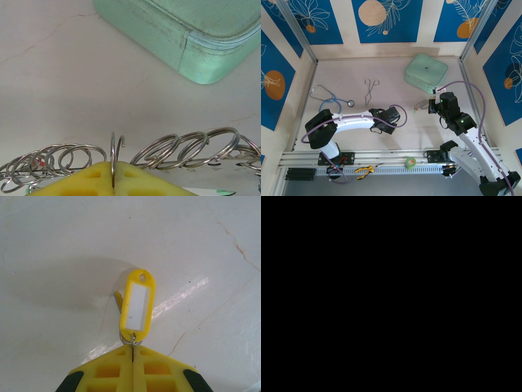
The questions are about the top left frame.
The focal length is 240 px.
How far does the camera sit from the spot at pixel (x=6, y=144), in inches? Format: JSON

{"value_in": 12.1}

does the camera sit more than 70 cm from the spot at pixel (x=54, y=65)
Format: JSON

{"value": false}

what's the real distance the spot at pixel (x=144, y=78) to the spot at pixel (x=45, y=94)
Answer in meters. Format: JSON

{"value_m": 0.142}

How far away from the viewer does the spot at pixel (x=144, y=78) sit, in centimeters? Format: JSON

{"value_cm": 34.4}

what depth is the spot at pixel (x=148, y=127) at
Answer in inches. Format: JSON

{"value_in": 12.4}

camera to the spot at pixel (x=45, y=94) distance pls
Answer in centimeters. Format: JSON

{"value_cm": 33.7}

